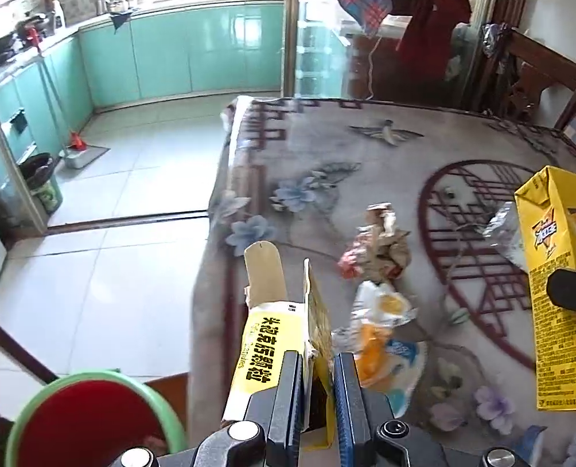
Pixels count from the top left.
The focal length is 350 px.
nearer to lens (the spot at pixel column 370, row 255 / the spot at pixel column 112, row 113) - The spot at pixel column 370, row 255
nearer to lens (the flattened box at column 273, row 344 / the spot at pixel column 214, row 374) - The flattened box at column 273, row 344
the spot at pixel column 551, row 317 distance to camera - 13.6 cm
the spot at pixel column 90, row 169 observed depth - 183.9 cm
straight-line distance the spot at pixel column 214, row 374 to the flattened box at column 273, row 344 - 18.1 cm
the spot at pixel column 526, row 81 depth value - 84.2 cm
